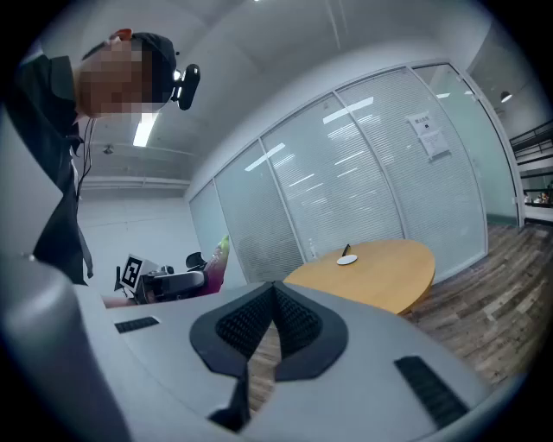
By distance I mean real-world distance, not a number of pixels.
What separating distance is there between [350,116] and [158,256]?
357.0 centimetres

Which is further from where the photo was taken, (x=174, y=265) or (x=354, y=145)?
(x=174, y=265)

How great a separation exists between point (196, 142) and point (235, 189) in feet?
5.51

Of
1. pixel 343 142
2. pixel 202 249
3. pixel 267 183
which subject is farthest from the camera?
pixel 202 249

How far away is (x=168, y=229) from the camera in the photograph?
2195mm

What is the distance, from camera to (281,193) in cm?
151.4

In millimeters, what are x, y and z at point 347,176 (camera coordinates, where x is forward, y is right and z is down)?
(1162, 702, -423)

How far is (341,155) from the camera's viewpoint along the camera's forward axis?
1.16 meters

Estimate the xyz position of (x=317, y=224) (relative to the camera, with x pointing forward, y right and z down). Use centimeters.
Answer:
(136.2, 43.9, 5.0)

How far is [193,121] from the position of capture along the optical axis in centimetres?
190.2

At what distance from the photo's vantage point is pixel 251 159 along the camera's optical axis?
1685 millimetres

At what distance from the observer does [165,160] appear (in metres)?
2.21

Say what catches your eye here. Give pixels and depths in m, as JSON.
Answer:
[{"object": "table", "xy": [380, 268], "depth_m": 0.581}]

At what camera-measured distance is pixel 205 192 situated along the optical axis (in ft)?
7.41

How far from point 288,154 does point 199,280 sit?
1.54 metres

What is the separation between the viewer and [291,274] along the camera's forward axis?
3.519ft

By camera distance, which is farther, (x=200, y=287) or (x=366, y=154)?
(x=366, y=154)

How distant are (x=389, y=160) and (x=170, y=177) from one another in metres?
3.76
